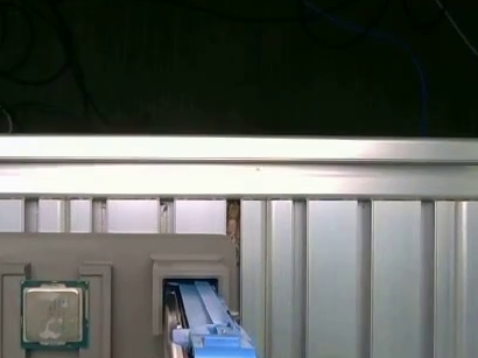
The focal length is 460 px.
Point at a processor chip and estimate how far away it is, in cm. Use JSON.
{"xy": [54, 304], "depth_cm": 25.0}
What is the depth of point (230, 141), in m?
0.28
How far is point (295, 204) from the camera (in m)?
0.28
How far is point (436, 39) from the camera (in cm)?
112.4
